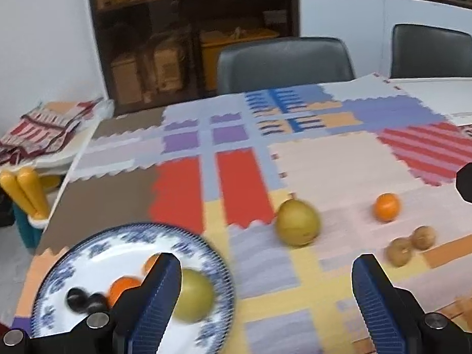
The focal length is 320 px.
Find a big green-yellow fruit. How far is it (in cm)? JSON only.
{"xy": [296, 217], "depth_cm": 30.9}
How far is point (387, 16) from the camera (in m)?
1.16
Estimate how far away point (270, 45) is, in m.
0.75
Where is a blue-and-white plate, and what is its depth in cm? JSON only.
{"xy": [111, 254], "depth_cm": 31.9}
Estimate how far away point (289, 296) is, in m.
0.28
